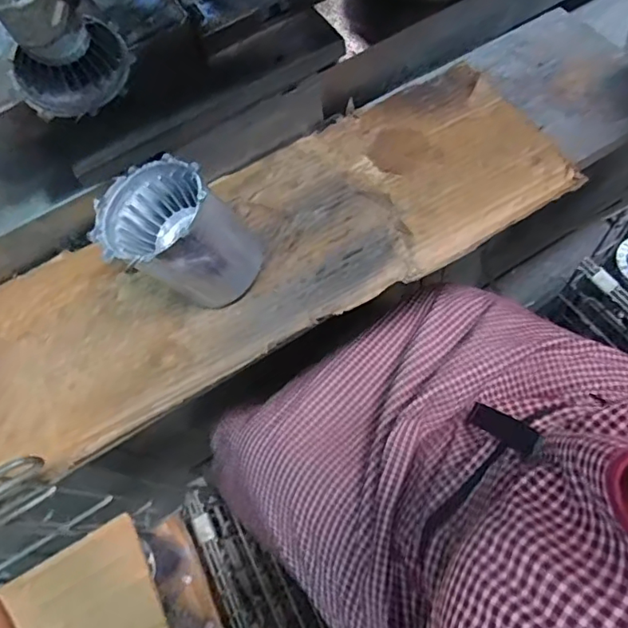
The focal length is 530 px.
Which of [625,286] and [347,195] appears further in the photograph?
[625,286]

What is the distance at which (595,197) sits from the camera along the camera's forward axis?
1125mm

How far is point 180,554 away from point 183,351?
0.33 m

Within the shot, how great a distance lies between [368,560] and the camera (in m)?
0.52

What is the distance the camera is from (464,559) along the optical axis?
29.7 cm

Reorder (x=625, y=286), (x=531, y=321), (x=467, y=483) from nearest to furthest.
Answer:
(x=467, y=483)
(x=531, y=321)
(x=625, y=286)

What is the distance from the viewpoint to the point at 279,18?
0.51m

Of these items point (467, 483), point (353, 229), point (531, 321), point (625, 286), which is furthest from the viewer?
point (625, 286)

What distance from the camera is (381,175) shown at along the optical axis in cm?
54.2

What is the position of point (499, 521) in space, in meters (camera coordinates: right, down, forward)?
(0.104, 0.114, 0.298)

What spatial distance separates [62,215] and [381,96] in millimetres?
373

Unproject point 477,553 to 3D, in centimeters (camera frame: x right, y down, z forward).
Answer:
(8.9, 12.7, 29.0)

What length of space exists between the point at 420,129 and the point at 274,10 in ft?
0.63

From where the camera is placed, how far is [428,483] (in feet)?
1.67

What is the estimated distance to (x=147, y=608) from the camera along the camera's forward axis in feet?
1.86

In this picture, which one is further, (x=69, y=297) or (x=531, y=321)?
(x=531, y=321)

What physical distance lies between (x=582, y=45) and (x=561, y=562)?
57.7 centimetres

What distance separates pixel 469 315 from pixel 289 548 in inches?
13.19

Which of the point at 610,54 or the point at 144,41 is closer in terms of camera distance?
the point at 144,41

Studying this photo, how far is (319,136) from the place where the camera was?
58.2cm

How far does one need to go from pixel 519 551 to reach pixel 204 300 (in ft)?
1.08

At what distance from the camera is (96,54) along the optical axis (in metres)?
0.48

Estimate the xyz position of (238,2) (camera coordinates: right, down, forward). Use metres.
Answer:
(-0.073, -0.306, 0.502)
